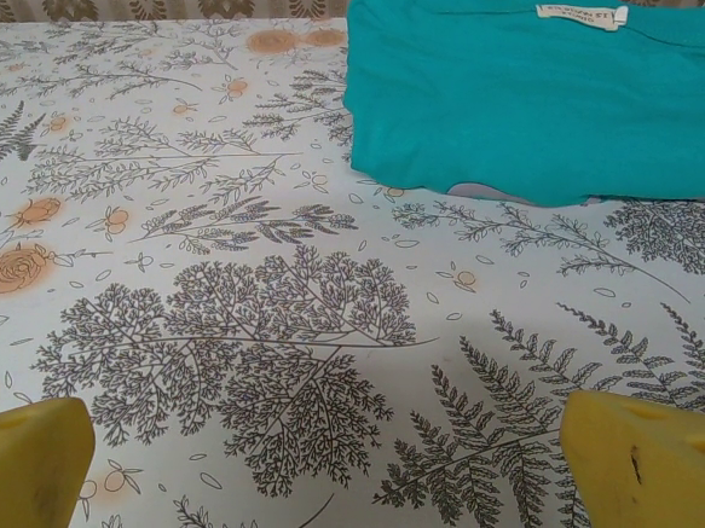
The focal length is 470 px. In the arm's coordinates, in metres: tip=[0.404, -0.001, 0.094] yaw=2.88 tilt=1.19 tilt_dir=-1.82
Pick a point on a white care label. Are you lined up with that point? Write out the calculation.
White care label: at (606, 19)
Spot straight below the gripper: (335, 516)
Gap right in the image ≈ 0.144 m
Gap up in the image ≈ 0.200 m
Image right, in the arm's axes = (cos(yaw), sin(yaw)) = (cos(2.88), sin(2.88)) = (-0.966, 0.259)
Image up, in the arm's axes = (-sin(yaw), cos(yaw)) = (-0.259, -0.966)
Move = gap right × image right + gap up × image up = 0.144 × (-0.966, 0.259) + 0.200 × (-0.259, -0.966) = (-0.191, -0.156) m
New position = tip + move = (0.404, -0.001) + (-0.191, -0.156) = (0.213, -0.157) m
Length of the move = √((-0.191)² + (-0.156)²) = 0.247 m
Lined up (within 0.02 m)? 0.247 ≥ 0.02, so no
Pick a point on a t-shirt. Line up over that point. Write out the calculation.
T-shirt: at (558, 96)
Spot straight below the gripper: (335, 516)
Gap right in the image ≈ 0.109 m
Gap up in the image ≈ 0.157 m
Image right, in the arm's axes = (cos(yaw), sin(yaw)) = (cos(2.88), sin(2.88)) = (-0.966, 0.259)
Image up, in the arm's axes = (-sin(yaw), cos(yaw)) = (-0.259, -0.966)
Move = gap right × image right + gap up × image up = 0.109 × (-0.966, 0.259) + 0.157 × (-0.259, -0.966) = (-0.146, -0.123) m
New position = tip + move = (0.404, -0.001) + (-0.146, -0.123) = (0.258, -0.124) m
Length of the move = √((-0.146)² + (-0.123)²) = 0.191 m
Already lined up (within 0.02 m)? 0.191 ≥ 0.02, so no
